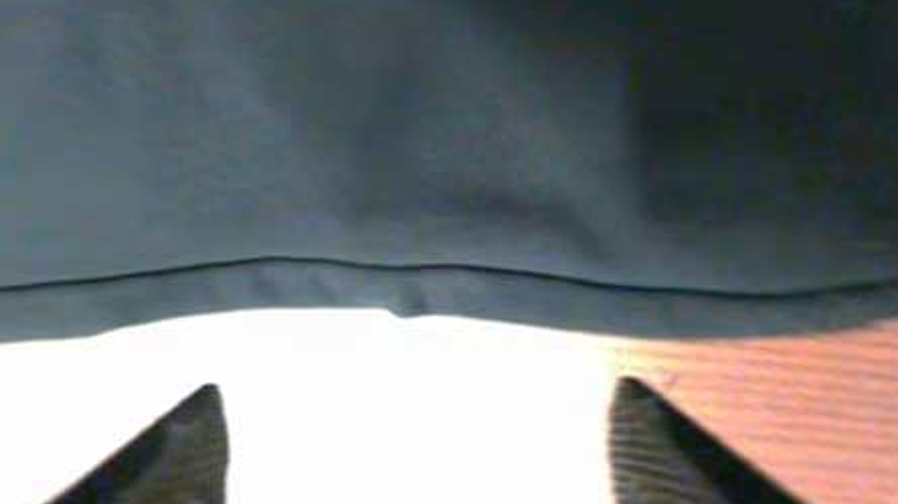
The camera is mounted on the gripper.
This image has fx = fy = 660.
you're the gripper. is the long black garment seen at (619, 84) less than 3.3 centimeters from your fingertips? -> no
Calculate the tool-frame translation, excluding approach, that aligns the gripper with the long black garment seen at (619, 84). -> right by 3.8 centimeters, up by 3.9 centimeters
